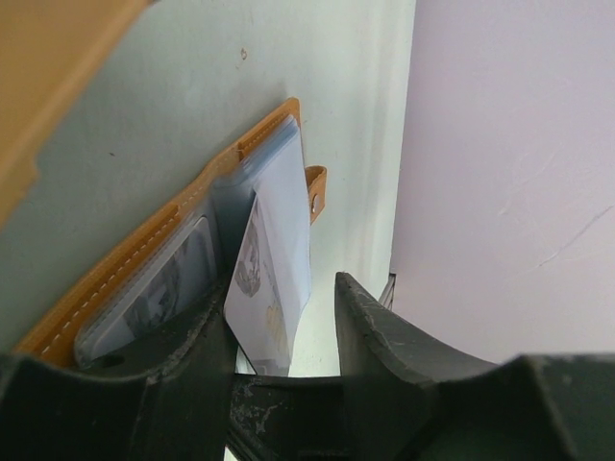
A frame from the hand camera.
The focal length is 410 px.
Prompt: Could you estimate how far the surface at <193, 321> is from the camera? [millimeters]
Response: 96mm or so.

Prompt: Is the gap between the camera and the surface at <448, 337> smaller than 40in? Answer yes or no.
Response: Yes

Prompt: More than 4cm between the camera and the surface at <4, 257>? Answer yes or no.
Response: Yes

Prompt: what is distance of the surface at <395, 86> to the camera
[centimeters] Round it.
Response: About 50cm.

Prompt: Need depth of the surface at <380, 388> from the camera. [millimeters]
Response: It's 72mm away.

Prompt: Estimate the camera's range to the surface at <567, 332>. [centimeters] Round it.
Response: 68cm or so.

